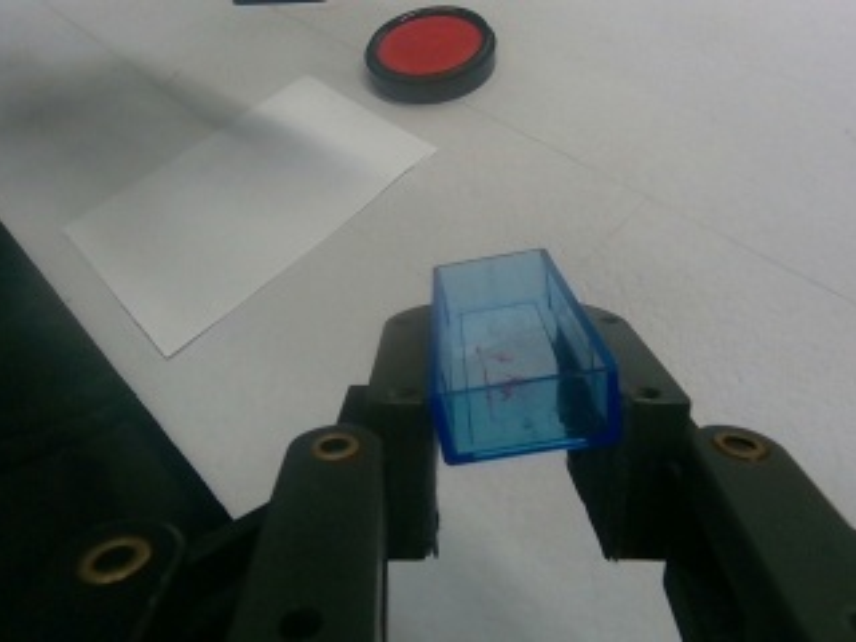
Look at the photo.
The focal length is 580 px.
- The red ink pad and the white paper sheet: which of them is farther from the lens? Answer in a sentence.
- Ranking the red ink pad and the white paper sheet by depth, the farther comes out as the red ink pad.
